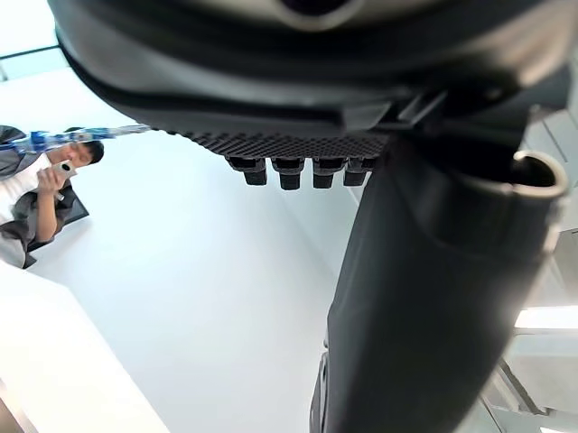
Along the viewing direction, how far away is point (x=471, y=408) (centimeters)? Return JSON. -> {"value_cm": 5.4}
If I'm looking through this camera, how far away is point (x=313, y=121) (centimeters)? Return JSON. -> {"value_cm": 4.8}
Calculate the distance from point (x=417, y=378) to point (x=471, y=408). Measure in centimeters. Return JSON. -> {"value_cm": 1.2}
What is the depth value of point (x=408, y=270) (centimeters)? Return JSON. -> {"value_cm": 4.9}
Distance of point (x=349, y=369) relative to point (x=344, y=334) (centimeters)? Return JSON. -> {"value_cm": 0.7}
